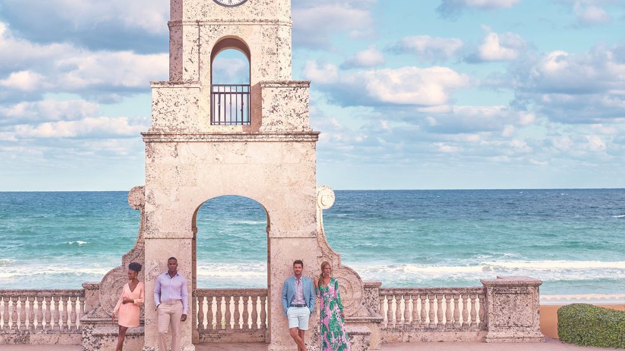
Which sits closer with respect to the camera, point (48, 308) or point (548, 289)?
point (48, 308)

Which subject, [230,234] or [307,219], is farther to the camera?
[230,234]

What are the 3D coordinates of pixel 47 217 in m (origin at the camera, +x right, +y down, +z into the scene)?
(-25.26, 4.07, 78.12)

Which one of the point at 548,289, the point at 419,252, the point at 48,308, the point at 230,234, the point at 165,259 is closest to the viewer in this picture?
the point at 165,259

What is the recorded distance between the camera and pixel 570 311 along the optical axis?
54.4ft

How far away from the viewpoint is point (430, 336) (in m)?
16.4

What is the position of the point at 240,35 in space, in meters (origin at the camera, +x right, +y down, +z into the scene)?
(-1.27, -2.49, 14.67)

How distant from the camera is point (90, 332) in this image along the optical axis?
14.8 metres

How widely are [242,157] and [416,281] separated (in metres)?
24.2

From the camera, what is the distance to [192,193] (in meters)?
14.3

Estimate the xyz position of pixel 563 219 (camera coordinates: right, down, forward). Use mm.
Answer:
(23312, 4024, 79594)

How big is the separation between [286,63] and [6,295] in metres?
7.08

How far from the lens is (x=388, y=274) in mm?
39514

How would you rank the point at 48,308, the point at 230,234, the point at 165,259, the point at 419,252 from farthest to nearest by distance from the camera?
the point at 230,234
the point at 419,252
the point at 48,308
the point at 165,259

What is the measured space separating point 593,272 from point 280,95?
3100 centimetres

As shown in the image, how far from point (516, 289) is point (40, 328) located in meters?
9.23

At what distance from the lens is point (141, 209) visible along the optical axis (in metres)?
15.4

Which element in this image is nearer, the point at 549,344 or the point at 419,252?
the point at 549,344

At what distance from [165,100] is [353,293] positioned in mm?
5023

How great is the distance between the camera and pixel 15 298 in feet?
52.4

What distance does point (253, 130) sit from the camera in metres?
15.1

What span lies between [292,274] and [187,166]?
8.57 feet

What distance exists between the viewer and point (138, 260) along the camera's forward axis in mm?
15113
